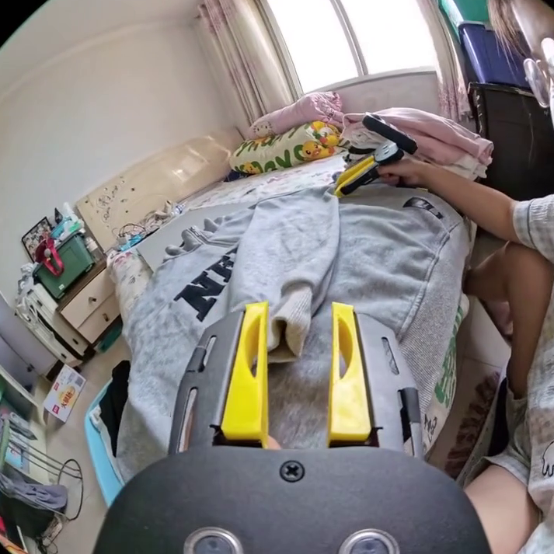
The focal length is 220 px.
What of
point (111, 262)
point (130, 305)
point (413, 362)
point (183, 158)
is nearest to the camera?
point (413, 362)

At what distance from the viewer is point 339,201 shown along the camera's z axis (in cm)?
83.6

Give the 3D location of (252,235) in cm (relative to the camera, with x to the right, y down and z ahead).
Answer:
(-8.4, -14.3, 75.3)

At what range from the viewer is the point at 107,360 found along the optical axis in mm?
2110

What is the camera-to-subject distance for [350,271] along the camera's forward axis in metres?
0.43

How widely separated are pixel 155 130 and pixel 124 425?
416.0 cm

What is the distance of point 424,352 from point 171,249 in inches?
46.04

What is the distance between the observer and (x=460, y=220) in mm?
554

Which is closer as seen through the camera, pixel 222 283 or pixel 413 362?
pixel 413 362

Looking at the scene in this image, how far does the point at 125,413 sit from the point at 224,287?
0.73m

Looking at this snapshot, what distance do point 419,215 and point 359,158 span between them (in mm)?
521

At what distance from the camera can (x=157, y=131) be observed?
301.3 cm

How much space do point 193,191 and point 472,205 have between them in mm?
3931

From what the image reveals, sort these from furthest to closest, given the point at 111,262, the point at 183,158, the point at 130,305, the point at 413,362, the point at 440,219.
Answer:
1. the point at 183,158
2. the point at 111,262
3. the point at 130,305
4. the point at 440,219
5. the point at 413,362

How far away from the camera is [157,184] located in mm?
3203

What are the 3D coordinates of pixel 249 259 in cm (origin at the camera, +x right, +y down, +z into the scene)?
(-7.4, -4.7, 59.3)

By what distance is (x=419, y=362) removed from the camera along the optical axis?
26.8 centimetres

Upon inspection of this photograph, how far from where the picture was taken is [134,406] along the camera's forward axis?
39.2 cm

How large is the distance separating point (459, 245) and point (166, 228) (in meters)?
2.44

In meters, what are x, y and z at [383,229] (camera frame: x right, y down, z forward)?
(0.281, -0.132, 0.534)

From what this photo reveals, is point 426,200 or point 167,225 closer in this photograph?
point 426,200

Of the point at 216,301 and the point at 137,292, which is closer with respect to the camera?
the point at 216,301

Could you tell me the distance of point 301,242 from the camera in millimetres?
640
